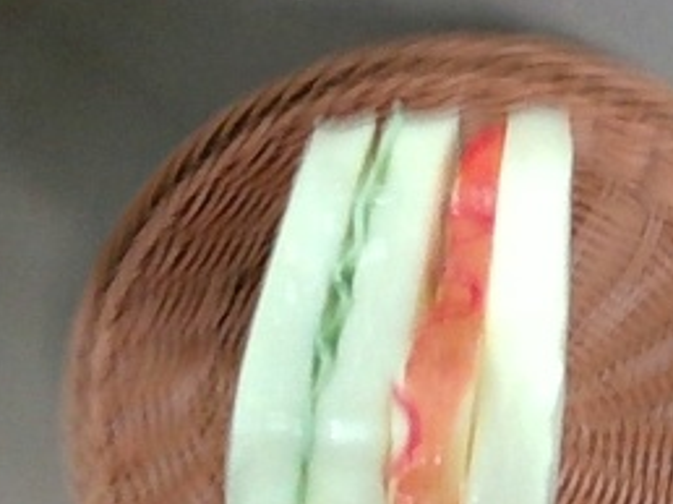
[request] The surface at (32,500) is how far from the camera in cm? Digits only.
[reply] 46
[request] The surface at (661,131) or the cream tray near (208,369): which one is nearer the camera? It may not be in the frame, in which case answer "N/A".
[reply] N/A
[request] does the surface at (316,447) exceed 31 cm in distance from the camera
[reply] no
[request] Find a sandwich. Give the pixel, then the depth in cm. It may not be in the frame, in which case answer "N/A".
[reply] (410,471), 14 cm
